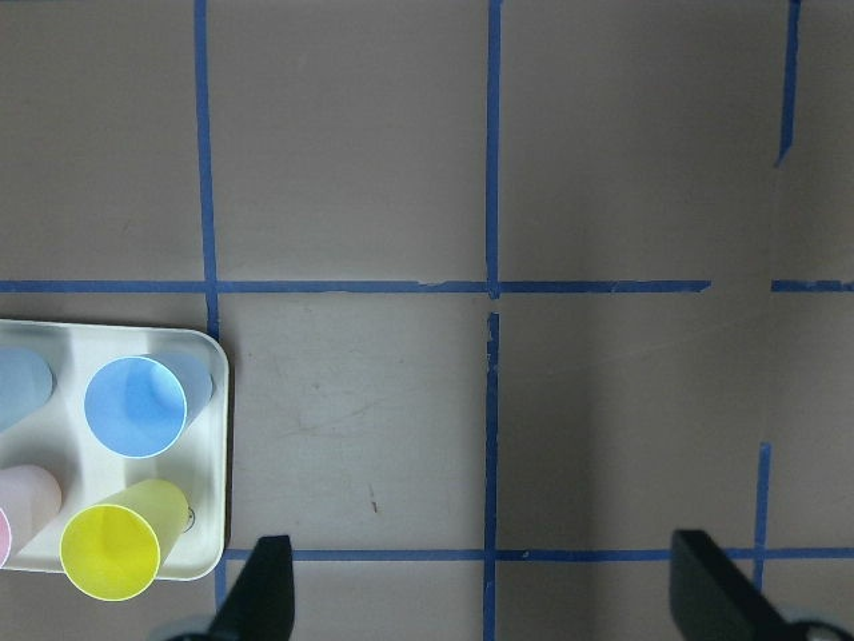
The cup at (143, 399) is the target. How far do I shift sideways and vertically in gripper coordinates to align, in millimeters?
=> Move 251 millimeters to the left and 45 millimeters down.
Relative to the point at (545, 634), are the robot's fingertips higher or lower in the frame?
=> In the frame, the robot's fingertips appear higher than the point at (545, 634).
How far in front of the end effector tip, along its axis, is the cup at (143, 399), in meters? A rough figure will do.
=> 0.34 meters more.
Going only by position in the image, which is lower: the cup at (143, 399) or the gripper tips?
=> In the image, the gripper tips appear lower than the cup at (143, 399).
